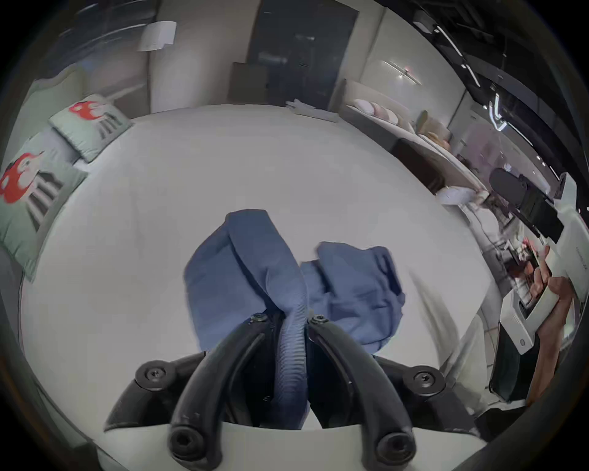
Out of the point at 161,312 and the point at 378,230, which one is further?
the point at 378,230

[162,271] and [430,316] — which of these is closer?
[162,271]

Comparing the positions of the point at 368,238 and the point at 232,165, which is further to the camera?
the point at 232,165

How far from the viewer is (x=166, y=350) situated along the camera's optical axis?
14.7cm

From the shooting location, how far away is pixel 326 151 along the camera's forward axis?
593mm

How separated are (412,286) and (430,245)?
7.31 inches

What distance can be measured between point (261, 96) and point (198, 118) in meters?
1.11

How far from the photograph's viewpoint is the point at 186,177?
35.2 centimetres

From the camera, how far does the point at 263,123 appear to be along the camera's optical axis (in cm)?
67.5

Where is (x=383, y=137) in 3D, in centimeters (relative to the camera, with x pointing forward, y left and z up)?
(172.0, -107.0, 118.7)

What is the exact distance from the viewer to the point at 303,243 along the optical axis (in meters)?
0.30

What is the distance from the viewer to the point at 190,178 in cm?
35.2

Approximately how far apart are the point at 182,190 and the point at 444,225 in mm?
816

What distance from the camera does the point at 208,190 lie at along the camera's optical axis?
0.34 meters

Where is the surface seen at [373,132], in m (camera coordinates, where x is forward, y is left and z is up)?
(1.865, -1.013, 1.338)

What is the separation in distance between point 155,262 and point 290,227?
244 millimetres

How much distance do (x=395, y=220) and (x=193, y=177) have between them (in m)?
0.52

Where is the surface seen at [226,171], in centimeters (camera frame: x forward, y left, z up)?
(39.0, 16.7, 15.6)

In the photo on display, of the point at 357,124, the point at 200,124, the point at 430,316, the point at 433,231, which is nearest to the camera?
the point at 430,316

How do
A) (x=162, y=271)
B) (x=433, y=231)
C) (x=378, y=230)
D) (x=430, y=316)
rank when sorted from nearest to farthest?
(x=162, y=271) → (x=430, y=316) → (x=378, y=230) → (x=433, y=231)

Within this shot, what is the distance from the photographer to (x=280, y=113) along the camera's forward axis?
856mm

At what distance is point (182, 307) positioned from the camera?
0.622 ft

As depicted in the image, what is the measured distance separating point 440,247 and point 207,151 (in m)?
0.75
